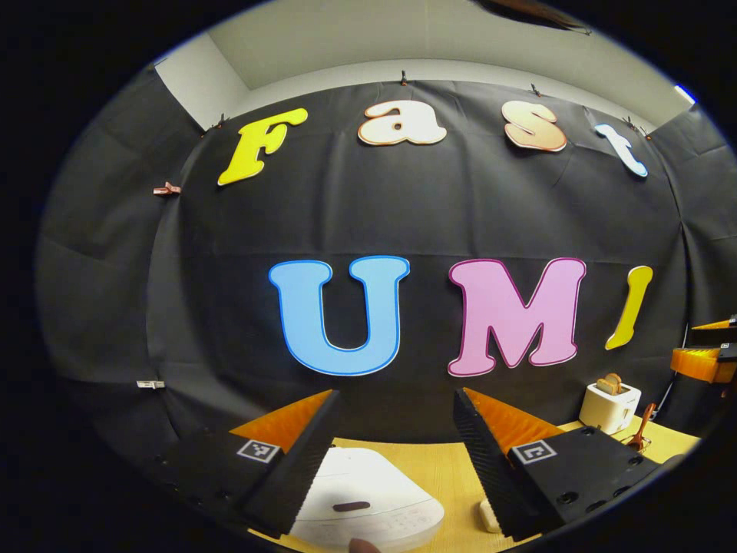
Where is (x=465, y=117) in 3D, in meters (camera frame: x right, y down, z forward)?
(0.261, -0.533, 0.533)

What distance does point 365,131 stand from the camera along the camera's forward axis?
1.892 ft

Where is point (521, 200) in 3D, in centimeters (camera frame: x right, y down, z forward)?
(36.6, -21.7, 48.8)

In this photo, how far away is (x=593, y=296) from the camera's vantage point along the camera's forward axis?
0.444m

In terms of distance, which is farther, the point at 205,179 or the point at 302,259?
the point at 205,179

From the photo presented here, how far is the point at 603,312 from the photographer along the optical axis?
439 millimetres

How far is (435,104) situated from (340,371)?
0.901 m

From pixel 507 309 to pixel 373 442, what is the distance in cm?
63.1

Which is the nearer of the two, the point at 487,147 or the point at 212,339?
the point at 487,147

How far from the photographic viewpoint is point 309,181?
58.7cm

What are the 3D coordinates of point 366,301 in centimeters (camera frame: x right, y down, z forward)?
(-0.5, 6.4, 55.2)

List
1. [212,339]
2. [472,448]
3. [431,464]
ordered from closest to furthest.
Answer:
[472,448] → [431,464] → [212,339]

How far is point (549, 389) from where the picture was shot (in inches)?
19.39

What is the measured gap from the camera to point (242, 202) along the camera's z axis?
0.610 m

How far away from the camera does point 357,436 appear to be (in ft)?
1.958

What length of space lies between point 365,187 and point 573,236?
1.789 ft

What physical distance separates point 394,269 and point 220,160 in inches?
28.47

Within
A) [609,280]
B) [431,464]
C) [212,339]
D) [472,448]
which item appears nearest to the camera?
[472,448]

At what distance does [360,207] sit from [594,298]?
672 millimetres

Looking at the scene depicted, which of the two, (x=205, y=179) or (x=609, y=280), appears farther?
(x=205, y=179)

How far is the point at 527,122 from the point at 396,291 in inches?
26.18

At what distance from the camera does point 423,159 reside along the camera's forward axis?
0.543m

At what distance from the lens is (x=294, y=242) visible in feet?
1.908
